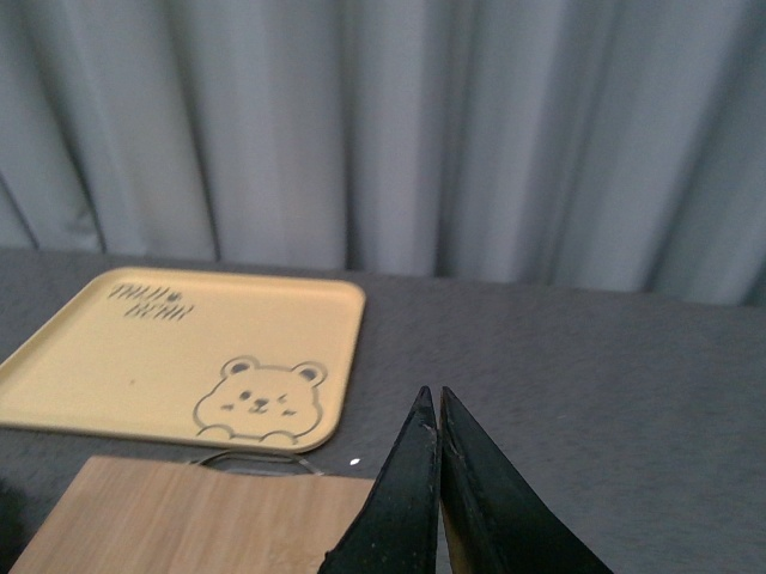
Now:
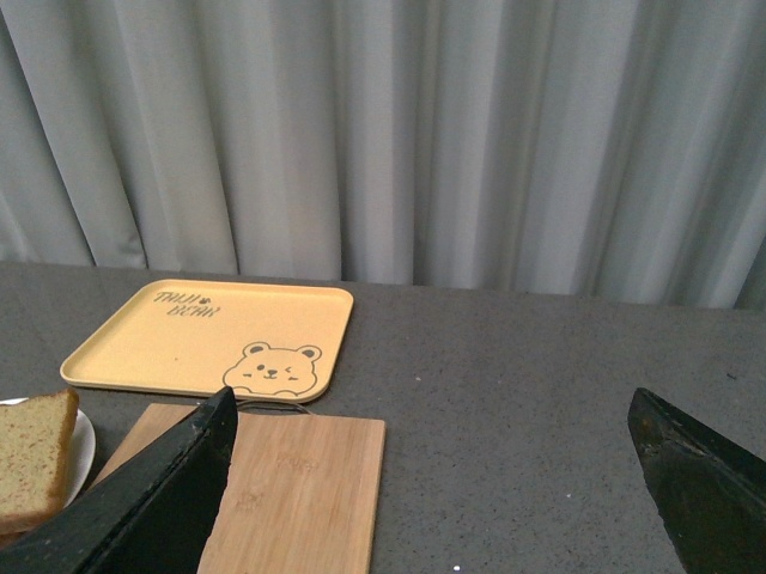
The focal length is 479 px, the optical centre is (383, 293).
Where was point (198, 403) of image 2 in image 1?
[157, 455]
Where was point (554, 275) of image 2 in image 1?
[610, 267]
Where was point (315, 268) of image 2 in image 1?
[314, 253]
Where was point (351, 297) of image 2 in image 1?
[362, 294]
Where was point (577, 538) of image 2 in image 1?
out of view
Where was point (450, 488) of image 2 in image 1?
out of view
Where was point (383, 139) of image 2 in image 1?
[406, 89]
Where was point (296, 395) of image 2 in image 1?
[293, 439]
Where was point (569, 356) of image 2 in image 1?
[645, 379]
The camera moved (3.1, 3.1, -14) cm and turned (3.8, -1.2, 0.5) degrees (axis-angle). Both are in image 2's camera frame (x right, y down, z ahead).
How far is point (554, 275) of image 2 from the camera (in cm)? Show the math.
In image 1: (610, 267)
Lens distortion: small
Corrected for the turn = (610, 267) rotated by (-3.8, 1.2, -0.5) degrees = (622, 297)
Disparity in x = 622 - 554 = 68 px
Pixels from centre = 622 - 383 = 239 px
Depth = (focal length * move right - pixels from centre * move ahead) / disparity = (479 * 3.1 - 239 * (-14)) / 68 = (1484.9 - (-3346)) / 68 = 4830.9 / 68 = 71.0 cm
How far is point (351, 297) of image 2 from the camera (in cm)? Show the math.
In image 1: (362, 294)
Lens distortion: small
Corrected for the turn = (362, 294) rotated by (-3.8, 1.2, -0.5) degrees = (372, 326)
Disparity in y = 326 - 297 = 29 px
Pixels from centre = 326 - 293 = 33 px
Depth = (focal length * move down - pixels from centre * move ahead) / disparity = (479 * 3.1 - 33 * (-14)) / 29 = (1484.9 - (-462)) / 29 = 1946.9 / 29 = 67.1 cm
